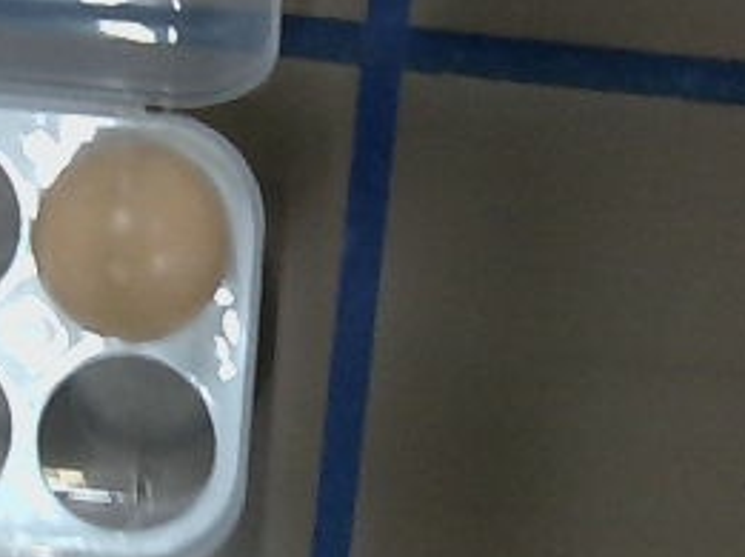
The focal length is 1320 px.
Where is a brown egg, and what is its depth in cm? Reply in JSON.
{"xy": [129, 235], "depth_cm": 26.1}
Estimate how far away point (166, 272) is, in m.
0.26
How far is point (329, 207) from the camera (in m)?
0.32
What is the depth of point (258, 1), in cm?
30.7
